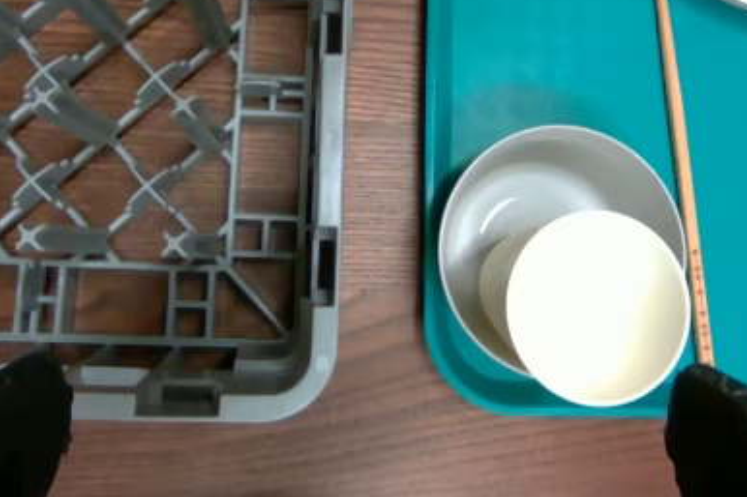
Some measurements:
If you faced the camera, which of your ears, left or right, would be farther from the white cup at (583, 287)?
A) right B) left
A
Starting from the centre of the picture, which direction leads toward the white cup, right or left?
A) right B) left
A
